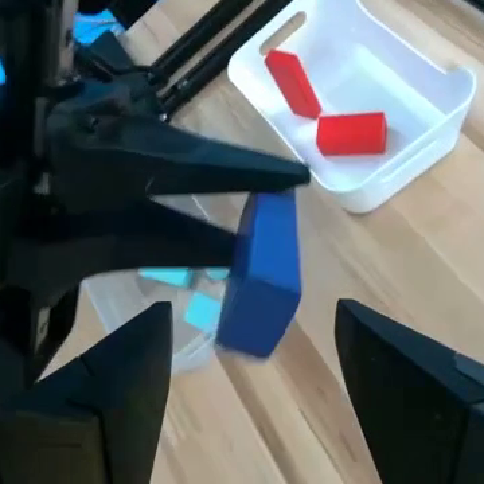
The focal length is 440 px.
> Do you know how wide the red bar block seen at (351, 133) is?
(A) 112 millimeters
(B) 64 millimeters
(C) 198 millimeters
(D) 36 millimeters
(D)
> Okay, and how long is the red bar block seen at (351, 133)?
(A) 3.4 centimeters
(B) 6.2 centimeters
(B)
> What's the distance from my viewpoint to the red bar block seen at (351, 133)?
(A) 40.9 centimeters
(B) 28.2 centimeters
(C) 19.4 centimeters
(A)
